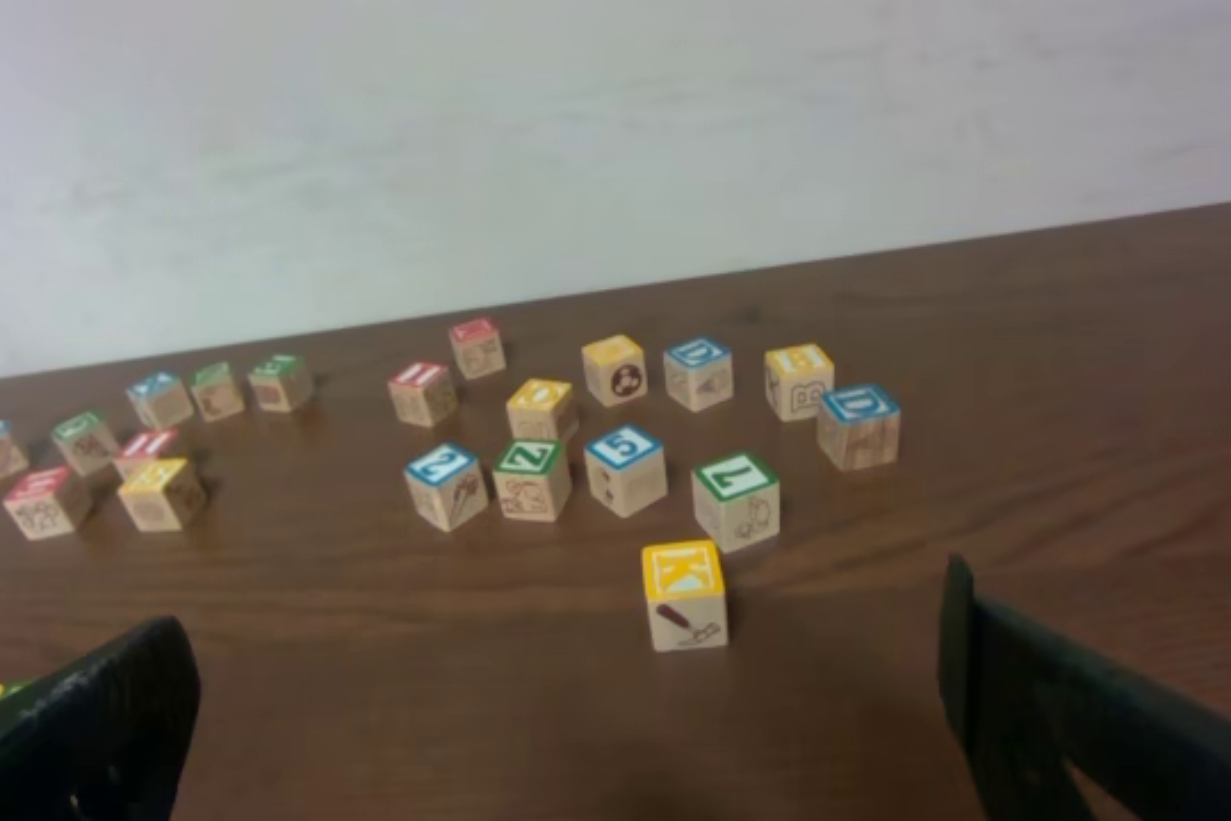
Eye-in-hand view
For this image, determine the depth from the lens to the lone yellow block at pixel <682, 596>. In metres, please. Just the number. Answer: 0.286
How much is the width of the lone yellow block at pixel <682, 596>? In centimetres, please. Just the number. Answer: 3.1
